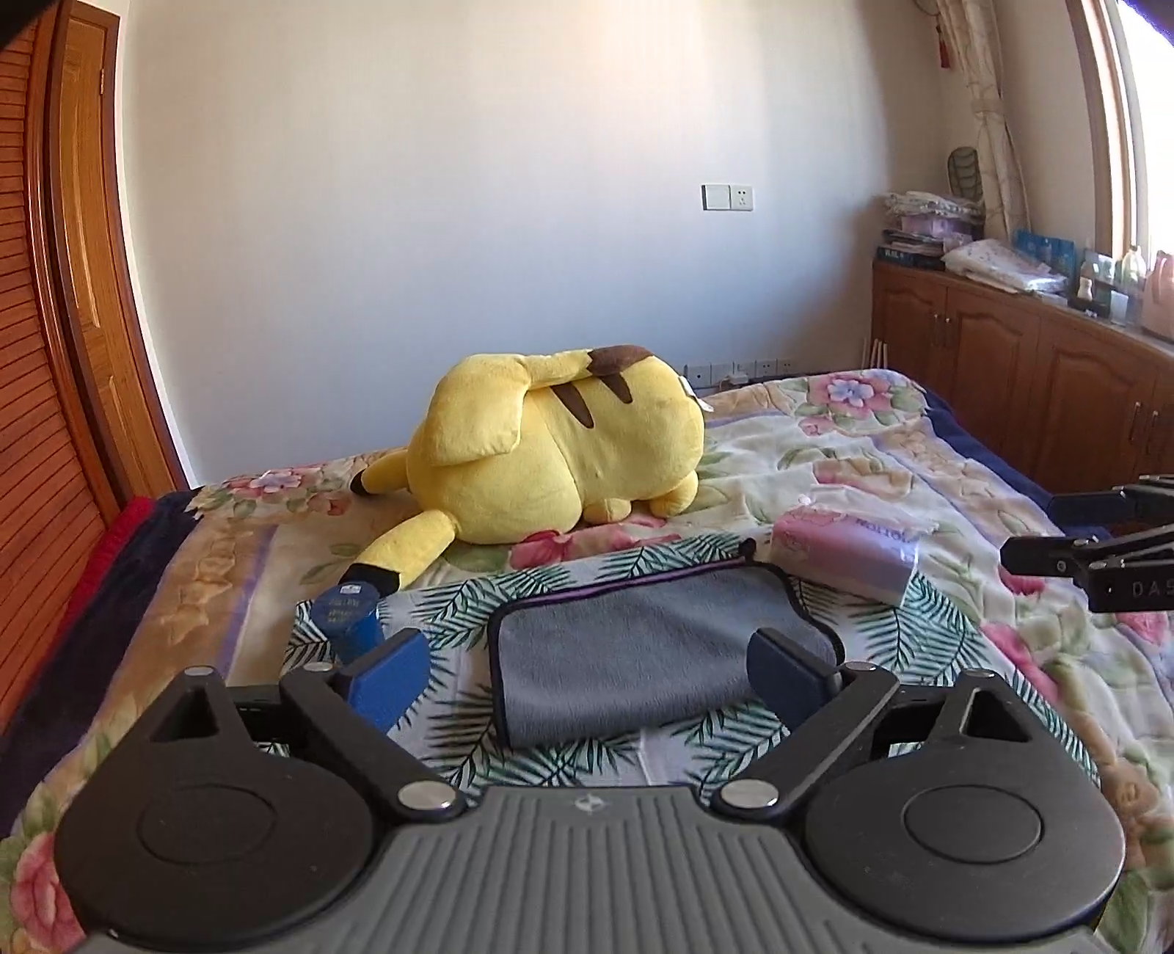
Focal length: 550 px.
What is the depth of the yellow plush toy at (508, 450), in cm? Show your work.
True size ~ 21.8 cm
Edge pixels: (482, 355), (531, 534)
Size in the image = sqrt((531 - 482)**2 + (534 - 355)**2) = 186 px
Distance from the camera = focal length * true size / size in the image = 550 * 21.8 / 186 = 64.5 cm
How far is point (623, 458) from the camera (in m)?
0.65
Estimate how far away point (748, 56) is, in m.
1.19
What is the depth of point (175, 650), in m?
0.45
